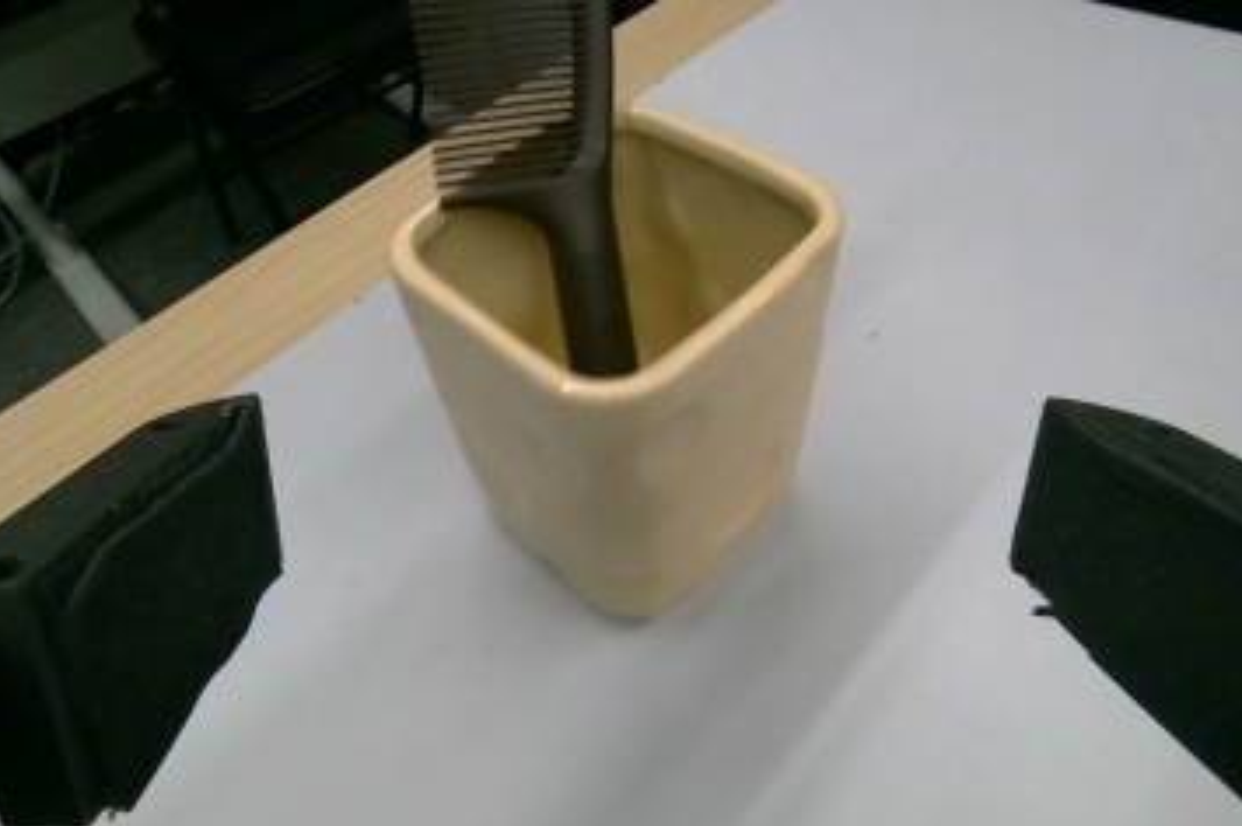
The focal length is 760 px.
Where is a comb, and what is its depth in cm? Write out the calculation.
Location: (516, 57)
Endpoints: (442, 194), (610, 181)
Apparent span = sqrt((610 - 442)**2 + (194 - 181)**2) = 169 px
True span ~ 4.0 cm
Distance from the camera = focal length * true span / apparent span = 760 * 4.0 / 169 = 18.0 cm
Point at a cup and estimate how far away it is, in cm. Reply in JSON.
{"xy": [634, 467], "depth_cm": 15.4}
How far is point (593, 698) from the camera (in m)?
0.215
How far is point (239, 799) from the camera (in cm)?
20.8
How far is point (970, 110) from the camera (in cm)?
36.6
